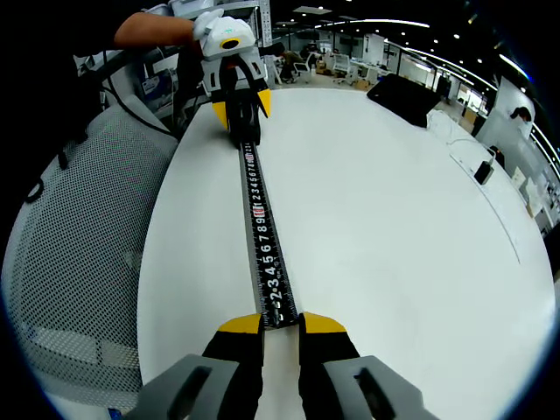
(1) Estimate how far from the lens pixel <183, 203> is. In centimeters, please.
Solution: 19.8 centimeters
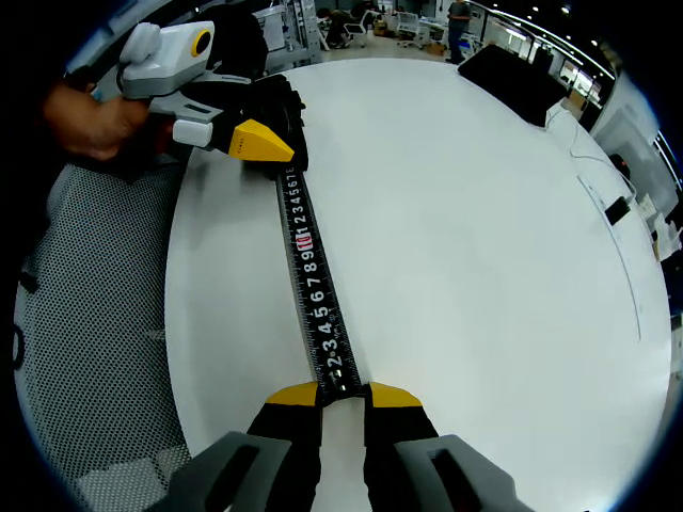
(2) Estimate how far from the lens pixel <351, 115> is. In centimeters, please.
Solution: 22.5 centimeters
